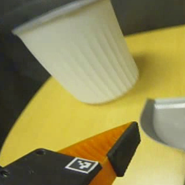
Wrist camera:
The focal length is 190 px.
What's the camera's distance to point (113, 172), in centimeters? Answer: 11.1 cm
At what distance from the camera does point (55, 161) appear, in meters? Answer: 0.099 m
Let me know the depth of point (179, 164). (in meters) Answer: 0.220 m
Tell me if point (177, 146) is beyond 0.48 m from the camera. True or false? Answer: false
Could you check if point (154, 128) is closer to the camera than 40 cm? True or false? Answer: true
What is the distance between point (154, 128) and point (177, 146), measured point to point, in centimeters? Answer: 5.6 cm
